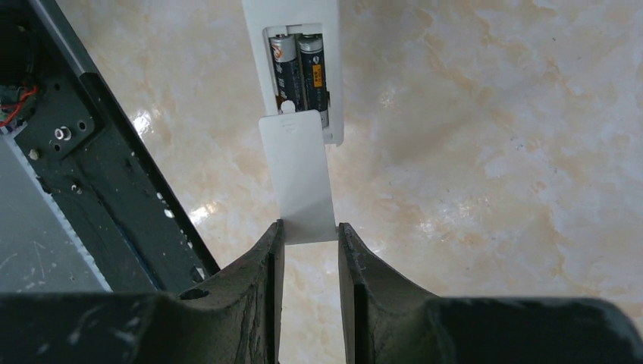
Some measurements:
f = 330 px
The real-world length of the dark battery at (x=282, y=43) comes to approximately 2.6 cm.
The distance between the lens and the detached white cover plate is 12.9 cm.
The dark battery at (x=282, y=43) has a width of 1.0 cm.
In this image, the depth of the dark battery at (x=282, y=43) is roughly 12.6 cm.
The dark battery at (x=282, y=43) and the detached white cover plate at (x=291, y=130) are 3.4 cm apart.
